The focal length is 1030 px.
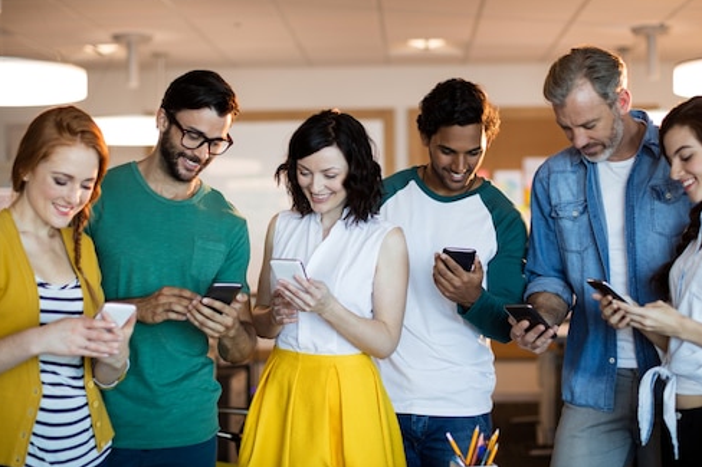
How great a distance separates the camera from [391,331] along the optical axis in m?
2.55

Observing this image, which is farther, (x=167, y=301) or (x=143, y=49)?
(x=143, y=49)

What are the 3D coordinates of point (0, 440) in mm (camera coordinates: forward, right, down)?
(2184, -738, 437)

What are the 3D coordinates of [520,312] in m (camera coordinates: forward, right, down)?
(2.57, 0.43, 0.20)

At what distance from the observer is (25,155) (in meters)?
2.32

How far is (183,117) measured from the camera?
2.63 metres

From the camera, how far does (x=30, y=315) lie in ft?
7.39

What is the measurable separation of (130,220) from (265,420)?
24.1 inches

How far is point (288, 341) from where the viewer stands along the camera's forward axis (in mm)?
2566

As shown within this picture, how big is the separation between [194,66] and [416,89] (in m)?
1.92

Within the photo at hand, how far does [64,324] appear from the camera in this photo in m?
2.11

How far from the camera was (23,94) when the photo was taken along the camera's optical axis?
167 inches

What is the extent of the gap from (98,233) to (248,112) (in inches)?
254

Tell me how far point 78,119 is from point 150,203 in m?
0.36

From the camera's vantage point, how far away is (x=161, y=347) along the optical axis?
8.56ft

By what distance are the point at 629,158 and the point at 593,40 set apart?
507 cm

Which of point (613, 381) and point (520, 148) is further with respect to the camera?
point (520, 148)

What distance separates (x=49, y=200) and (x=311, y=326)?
0.69m

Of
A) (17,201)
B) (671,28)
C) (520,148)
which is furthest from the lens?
(520,148)

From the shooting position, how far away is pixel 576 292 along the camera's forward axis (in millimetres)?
2814

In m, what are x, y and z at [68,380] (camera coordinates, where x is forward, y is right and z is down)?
(2.32, -0.64, 0.33)

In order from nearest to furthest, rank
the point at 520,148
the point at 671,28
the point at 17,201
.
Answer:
the point at 17,201, the point at 671,28, the point at 520,148
